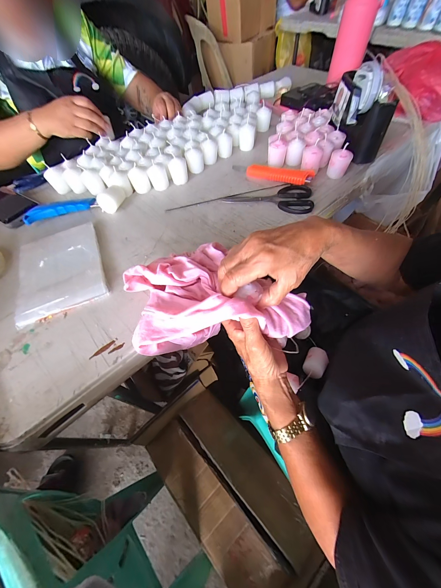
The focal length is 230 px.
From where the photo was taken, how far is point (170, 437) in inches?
26.60

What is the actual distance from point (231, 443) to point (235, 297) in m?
0.58

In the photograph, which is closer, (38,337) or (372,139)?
(38,337)

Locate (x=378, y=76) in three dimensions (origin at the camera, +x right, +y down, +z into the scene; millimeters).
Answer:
(293, -403, 430)

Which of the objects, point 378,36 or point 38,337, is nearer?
point 38,337

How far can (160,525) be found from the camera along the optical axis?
76.1cm

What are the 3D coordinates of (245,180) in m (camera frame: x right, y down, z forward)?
(0.052, -0.239, 0.489)

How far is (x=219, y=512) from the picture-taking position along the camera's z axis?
58.3 cm

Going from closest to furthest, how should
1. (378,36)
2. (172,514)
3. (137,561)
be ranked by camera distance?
(137,561) < (172,514) < (378,36)

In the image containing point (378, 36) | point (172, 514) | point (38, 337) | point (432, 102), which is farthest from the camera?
point (378, 36)

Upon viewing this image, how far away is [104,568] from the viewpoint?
30.9cm

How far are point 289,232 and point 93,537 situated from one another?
632mm

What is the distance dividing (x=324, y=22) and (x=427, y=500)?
186.2 centimetres

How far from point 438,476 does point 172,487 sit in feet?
2.27

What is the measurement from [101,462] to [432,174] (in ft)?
4.56

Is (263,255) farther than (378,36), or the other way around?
(378,36)

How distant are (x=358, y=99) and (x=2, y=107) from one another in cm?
93.9

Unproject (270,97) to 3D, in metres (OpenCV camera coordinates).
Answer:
(0.154, -0.607, 0.716)

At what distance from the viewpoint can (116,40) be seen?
180.3 centimetres

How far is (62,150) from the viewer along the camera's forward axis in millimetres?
720

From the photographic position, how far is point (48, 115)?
0.55 meters

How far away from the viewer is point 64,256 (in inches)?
15.67

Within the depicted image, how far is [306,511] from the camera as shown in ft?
0.86
